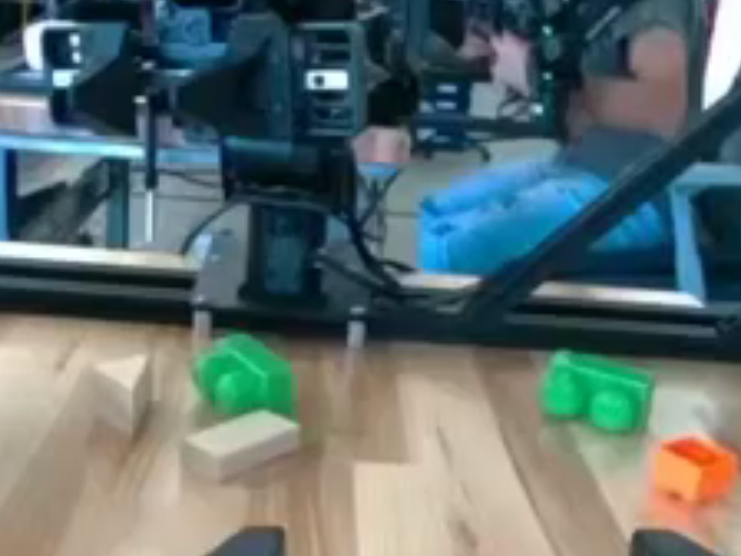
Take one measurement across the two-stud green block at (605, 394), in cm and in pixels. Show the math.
Physical span ≈ 6.5 cm
Edge pixels: (543, 379), (649, 406)
Span in the image = √((649 - 543)² + (406 - 379)²) = 109 px
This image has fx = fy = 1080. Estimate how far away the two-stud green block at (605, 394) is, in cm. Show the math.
Distance = focal length × physical span / span in the image = 1080 × 6.5 / 109 = 64.4 cm
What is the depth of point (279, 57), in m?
0.59
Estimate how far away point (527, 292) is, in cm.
76.3
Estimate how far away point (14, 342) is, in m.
0.69
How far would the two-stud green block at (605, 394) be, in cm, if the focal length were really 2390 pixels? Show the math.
Distance = focal length × physical span / span in the image = 2390 × 6.5 / 109 = 142.5 cm
